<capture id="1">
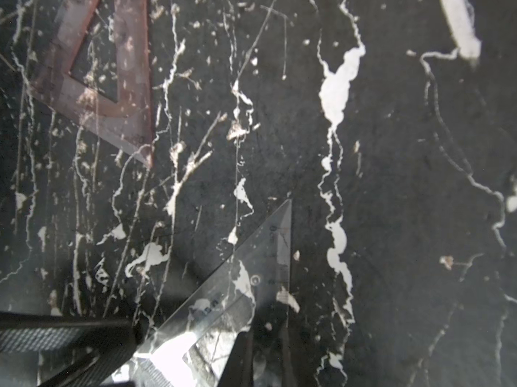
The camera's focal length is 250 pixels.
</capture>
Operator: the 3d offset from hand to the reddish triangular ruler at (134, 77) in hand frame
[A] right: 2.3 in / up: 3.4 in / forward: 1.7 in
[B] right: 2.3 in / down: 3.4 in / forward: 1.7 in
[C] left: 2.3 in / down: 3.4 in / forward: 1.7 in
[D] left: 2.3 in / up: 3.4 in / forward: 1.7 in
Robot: D
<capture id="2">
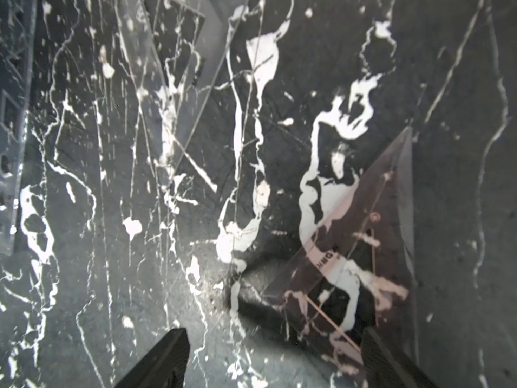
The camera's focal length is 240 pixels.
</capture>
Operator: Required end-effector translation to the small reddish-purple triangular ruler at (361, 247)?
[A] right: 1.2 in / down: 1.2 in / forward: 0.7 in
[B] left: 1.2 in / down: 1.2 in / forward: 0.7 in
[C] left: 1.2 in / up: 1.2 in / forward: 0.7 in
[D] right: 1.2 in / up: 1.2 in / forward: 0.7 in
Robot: D
